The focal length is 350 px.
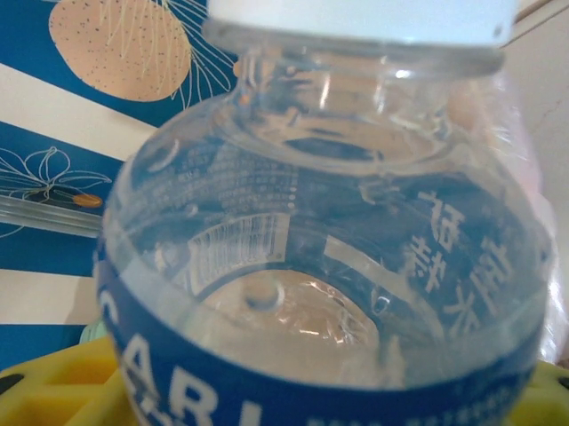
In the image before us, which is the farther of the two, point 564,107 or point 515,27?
point 515,27

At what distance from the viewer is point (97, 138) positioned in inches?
23.49

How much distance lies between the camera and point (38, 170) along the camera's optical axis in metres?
0.658

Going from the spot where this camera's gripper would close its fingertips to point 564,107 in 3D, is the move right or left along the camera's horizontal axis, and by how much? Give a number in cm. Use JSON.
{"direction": "right", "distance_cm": 32.1}

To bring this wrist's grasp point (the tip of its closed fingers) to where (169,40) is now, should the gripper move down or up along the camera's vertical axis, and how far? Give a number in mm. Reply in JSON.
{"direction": "up", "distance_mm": 257}

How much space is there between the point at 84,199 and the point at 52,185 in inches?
2.86

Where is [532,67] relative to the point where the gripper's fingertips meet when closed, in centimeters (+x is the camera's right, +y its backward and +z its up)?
(30.9, -33.5, 21.4)

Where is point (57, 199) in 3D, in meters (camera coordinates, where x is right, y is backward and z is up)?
(-0.492, -0.756, 0.030)

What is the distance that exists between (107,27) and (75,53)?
6.4 centimetres

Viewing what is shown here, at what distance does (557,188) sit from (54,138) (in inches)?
28.62

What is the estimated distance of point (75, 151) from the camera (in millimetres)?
621

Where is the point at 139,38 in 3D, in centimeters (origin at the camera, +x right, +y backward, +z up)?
(-18.3, -44.0, 22.2)

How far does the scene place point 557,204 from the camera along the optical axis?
1.243 feet

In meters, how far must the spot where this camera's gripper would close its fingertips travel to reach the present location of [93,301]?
0.843

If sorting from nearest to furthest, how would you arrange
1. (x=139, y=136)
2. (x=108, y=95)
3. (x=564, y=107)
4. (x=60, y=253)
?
(x=564, y=107) → (x=108, y=95) → (x=139, y=136) → (x=60, y=253)

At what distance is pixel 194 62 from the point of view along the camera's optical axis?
48.3 centimetres

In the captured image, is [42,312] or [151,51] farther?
[42,312]

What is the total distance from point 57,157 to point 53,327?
359mm

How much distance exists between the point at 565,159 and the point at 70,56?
24.09 inches

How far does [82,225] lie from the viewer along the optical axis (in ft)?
2.706

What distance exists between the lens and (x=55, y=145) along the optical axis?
60.0cm

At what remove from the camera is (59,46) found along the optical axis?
436 millimetres

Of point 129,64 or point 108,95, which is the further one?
point 108,95

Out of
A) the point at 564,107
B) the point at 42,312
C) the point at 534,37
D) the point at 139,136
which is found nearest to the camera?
the point at 564,107

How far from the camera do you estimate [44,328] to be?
27.83 inches

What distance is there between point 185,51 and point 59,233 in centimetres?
57.4

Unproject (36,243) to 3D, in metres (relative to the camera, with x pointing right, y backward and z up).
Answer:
(-0.539, -0.759, -0.067)
